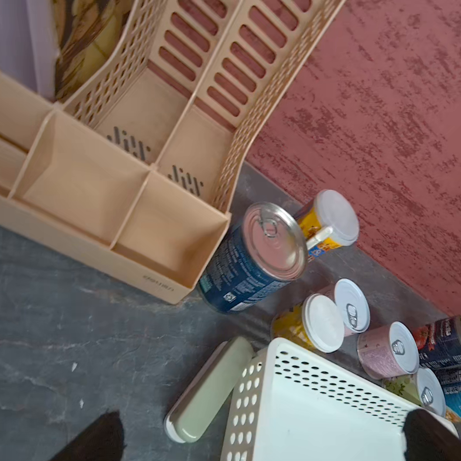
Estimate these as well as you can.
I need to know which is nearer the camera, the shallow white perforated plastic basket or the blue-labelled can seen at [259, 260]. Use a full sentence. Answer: Between the shallow white perforated plastic basket and the blue-labelled can seen at [259, 260], the lens is nearest to the blue-labelled can.
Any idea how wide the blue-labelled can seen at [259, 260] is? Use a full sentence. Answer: In reality, the blue-labelled can seen at [259, 260] is 7.4 centimetres wide.
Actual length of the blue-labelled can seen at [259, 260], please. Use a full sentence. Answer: Measured end to end, the blue-labelled can seen at [259, 260] is approximately 13.1 centimetres.
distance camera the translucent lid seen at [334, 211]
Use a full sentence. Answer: The distance between the lens and the translucent lid seen at [334, 211] is 32.9 centimetres.
